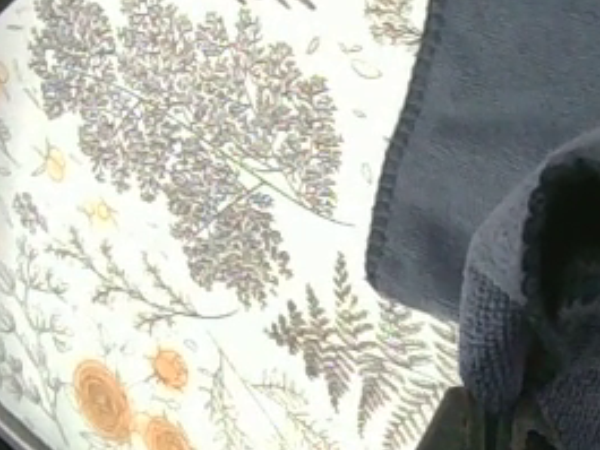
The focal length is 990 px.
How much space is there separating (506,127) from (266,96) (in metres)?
0.094

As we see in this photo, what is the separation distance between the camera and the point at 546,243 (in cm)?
13.7

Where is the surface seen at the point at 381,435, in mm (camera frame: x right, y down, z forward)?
(29, 73, 338)

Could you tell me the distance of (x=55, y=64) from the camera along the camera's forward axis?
0.402 m

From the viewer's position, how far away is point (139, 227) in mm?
396

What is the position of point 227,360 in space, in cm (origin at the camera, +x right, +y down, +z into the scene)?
(-2.6, 5.2, 38.4)

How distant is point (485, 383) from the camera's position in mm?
134

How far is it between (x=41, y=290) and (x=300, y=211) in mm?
167

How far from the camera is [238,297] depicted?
36.8cm

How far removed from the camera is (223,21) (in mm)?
334

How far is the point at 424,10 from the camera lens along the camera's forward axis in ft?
0.915

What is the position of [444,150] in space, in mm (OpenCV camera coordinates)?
(42, -21, 281)

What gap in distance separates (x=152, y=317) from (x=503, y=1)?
0.691ft

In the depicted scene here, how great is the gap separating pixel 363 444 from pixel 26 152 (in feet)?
0.621

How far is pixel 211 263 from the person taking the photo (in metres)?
0.373

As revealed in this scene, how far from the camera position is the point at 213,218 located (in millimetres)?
366
